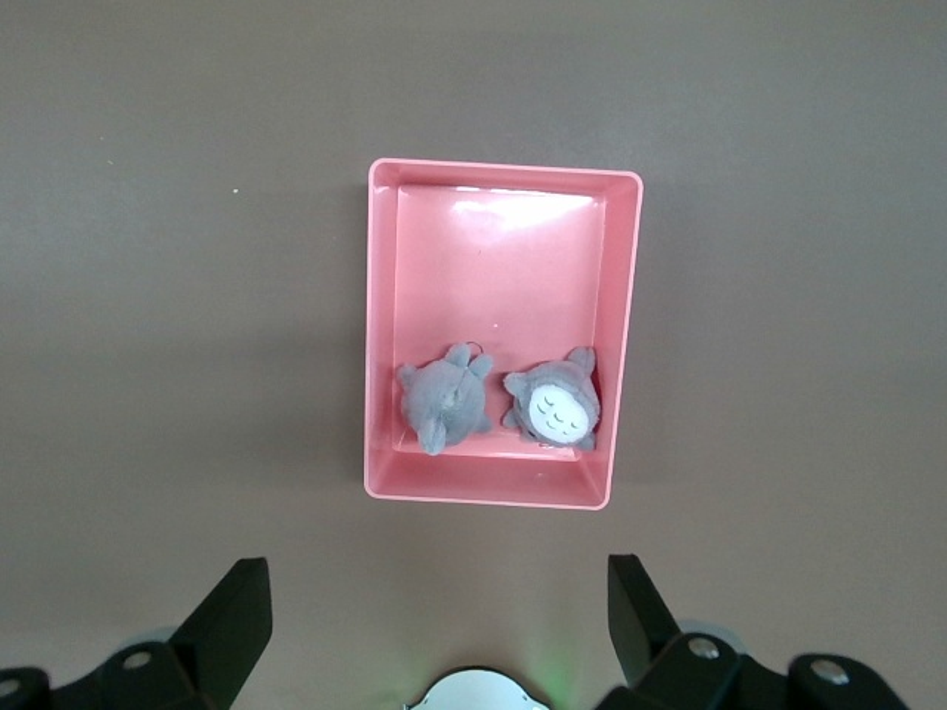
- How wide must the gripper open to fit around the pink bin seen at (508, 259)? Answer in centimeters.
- Approximately 24.4 cm.
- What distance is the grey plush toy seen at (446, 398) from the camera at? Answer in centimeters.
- Approximately 57.1 cm.
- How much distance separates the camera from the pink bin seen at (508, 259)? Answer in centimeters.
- Approximately 60.8 cm.
